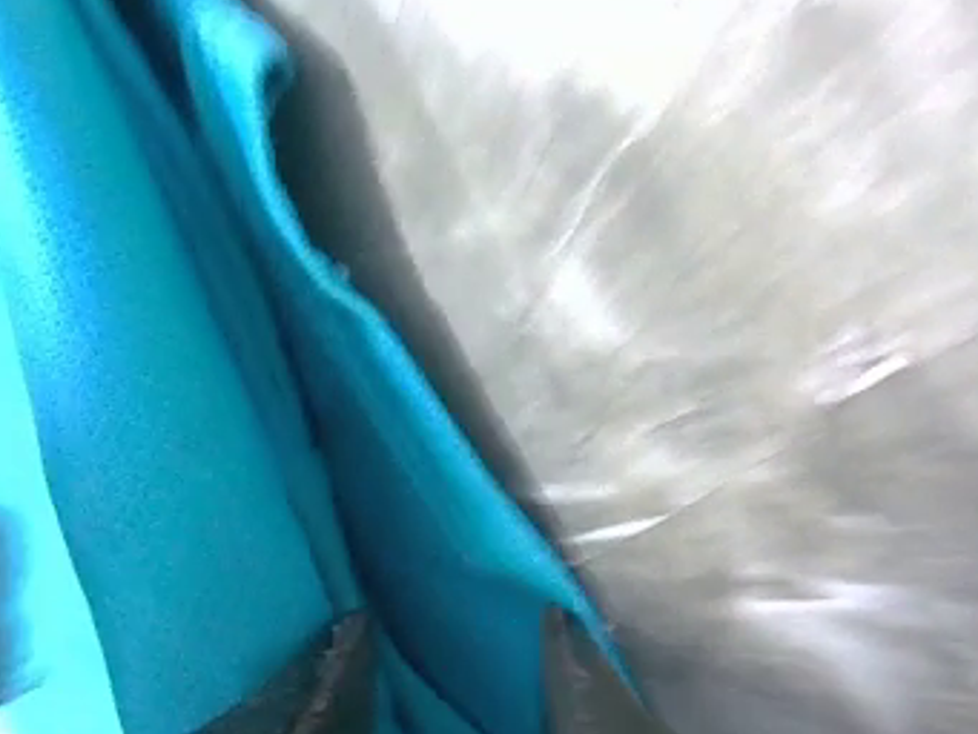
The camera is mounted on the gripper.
The approach depth from the fingertips to the teal cloth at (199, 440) is about 0.9 centimetres.
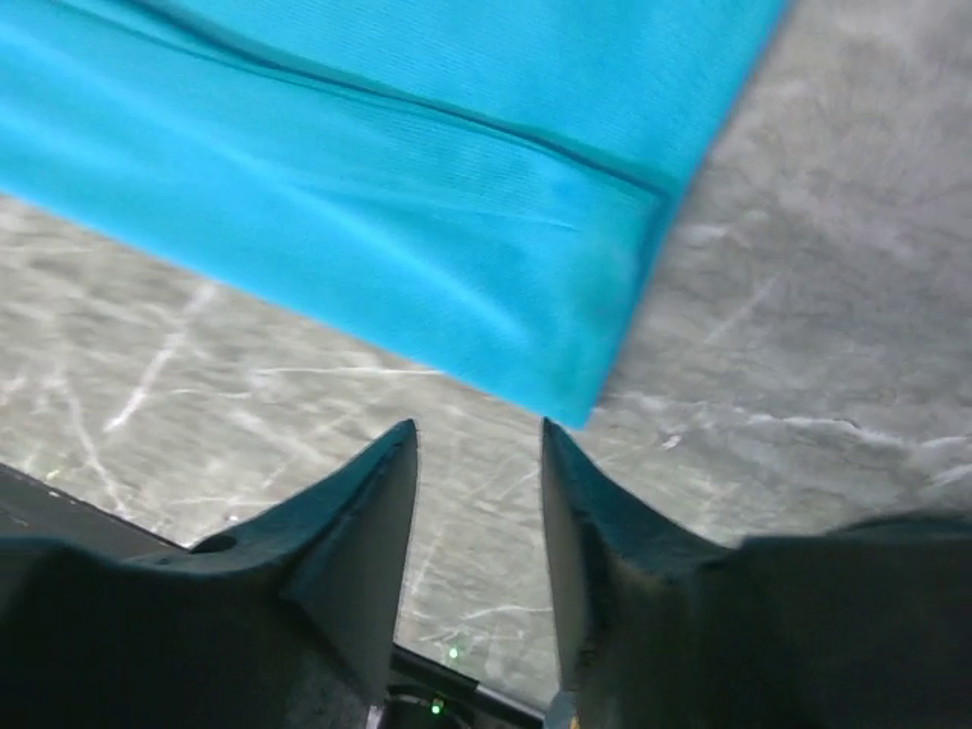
The approach depth from the fingertips to the teal cloth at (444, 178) is about 7.0 centimetres.
